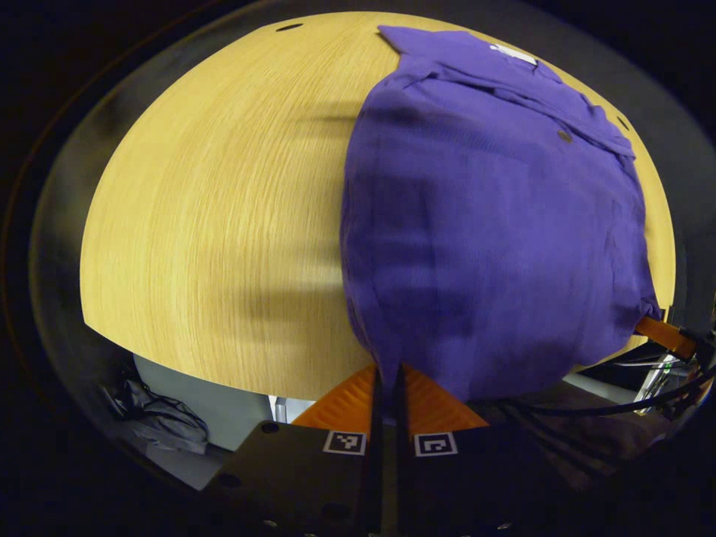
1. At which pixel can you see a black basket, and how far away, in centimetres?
black basket not visible
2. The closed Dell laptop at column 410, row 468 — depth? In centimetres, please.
can't see any closed Dell laptop
